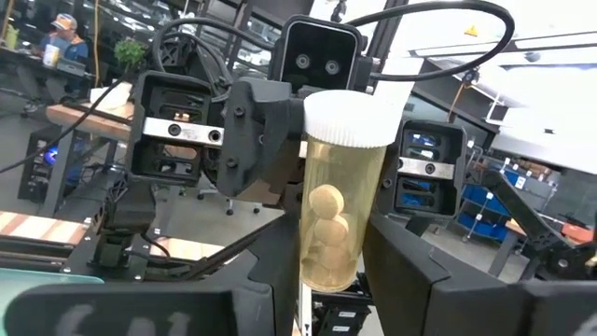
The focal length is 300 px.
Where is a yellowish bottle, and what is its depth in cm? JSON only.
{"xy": [351, 122], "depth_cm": 7.4}
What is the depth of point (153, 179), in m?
0.163
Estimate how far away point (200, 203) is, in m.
3.437
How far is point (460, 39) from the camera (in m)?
3.893
